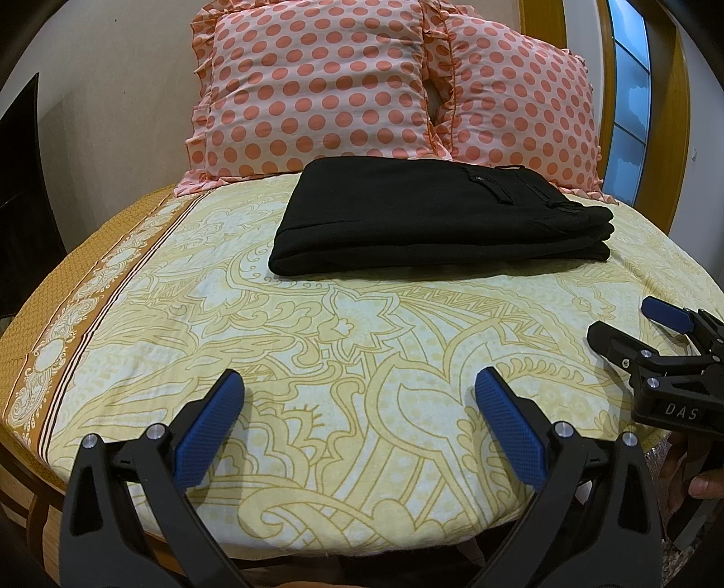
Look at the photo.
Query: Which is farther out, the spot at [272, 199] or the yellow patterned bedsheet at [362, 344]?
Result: The spot at [272, 199]
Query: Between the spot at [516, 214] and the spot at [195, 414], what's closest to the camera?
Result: The spot at [195, 414]
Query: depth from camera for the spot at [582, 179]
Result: 424 millimetres
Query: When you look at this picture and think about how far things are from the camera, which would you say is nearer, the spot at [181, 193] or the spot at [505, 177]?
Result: The spot at [505, 177]
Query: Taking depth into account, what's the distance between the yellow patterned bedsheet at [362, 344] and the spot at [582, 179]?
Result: 627 millimetres
